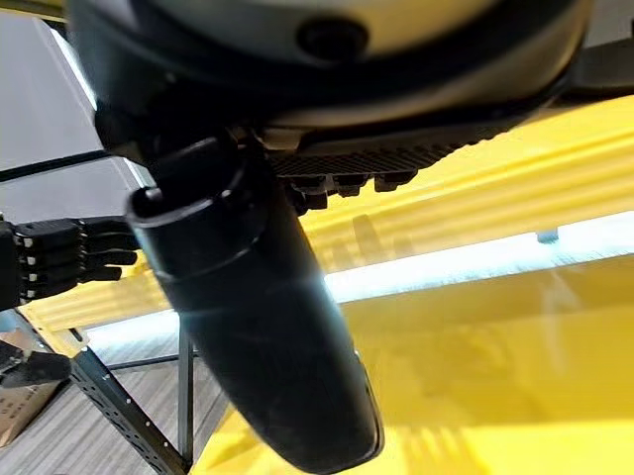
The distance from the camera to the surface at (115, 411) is 20 in.
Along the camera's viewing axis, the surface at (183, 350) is 25 in out.
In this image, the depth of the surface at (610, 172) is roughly 7 in.
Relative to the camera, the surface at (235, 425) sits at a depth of 24 in.
